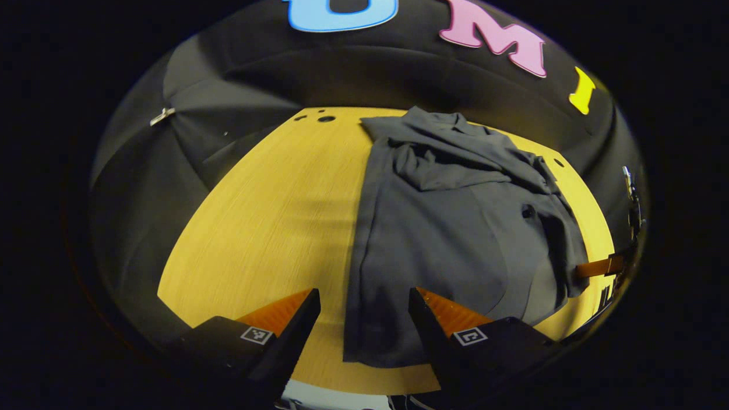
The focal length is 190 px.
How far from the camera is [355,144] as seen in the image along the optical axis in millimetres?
387

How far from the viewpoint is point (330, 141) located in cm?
39.9

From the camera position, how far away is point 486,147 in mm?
338

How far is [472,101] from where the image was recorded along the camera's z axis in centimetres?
41.1

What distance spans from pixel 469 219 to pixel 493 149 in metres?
0.239

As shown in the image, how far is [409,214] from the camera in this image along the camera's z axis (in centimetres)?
25.5

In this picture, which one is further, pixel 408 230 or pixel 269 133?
pixel 269 133

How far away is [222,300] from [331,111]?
24.41 inches

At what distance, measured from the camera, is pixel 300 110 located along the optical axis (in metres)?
0.571

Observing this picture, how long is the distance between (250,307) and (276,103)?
0.696 meters

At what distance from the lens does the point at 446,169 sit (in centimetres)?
31.9

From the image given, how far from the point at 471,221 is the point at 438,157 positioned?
0.561ft

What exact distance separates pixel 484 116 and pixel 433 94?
0.193 metres

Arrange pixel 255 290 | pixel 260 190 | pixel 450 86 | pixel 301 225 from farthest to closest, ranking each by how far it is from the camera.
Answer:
1. pixel 450 86
2. pixel 260 190
3. pixel 301 225
4. pixel 255 290

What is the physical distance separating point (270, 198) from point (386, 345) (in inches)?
11.48

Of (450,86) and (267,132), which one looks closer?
(450,86)

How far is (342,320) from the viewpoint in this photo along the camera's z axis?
0.162 meters

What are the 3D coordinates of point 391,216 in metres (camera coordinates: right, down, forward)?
(0.038, 0.019, 0.255)

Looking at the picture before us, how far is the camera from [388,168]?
1.076ft

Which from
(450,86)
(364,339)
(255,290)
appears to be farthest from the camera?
(450,86)

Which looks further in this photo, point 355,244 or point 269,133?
point 269,133

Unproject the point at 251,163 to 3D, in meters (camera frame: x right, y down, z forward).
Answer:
(-0.259, -0.110, 0.362)

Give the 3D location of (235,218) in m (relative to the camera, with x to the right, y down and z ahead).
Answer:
(-0.215, 0.023, 0.255)
